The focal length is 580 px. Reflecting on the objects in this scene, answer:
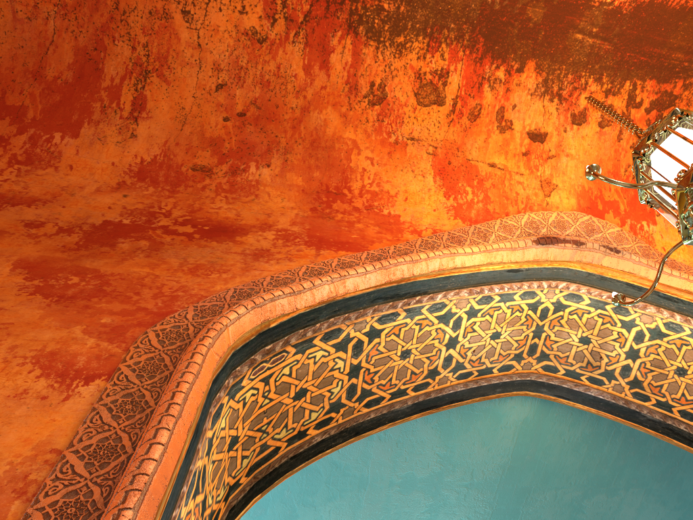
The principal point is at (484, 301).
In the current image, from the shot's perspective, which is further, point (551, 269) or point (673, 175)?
point (551, 269)

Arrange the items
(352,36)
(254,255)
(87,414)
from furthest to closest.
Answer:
(352,36) → (254,255) → (87,414)

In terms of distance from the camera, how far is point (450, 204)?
3720mm

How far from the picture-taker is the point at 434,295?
3.34m

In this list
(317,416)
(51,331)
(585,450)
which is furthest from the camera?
(585,450)

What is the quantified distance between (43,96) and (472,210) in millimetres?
2543

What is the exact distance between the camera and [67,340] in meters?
2.09

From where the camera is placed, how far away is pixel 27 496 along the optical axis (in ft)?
5.06

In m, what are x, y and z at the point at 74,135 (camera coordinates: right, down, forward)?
(-2.32, -0.93, 3.23)

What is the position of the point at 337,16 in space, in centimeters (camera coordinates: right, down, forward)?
(-95, -177, 359)

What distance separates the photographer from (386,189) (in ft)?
11.9

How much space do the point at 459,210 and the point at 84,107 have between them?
2.25 meters

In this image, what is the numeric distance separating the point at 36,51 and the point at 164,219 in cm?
138

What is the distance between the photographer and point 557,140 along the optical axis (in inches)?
161

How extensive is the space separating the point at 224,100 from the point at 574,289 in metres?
2.53

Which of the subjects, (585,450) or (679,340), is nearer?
(679,340)

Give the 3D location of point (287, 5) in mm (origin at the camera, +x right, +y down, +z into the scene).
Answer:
(-1242, -1805, 3522)

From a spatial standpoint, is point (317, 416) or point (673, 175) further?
point (317, 416)

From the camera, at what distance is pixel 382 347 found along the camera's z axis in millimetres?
3270

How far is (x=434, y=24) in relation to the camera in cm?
370

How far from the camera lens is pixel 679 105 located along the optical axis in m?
4.24

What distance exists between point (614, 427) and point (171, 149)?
12.3ft

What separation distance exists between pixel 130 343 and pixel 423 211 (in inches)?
74.7
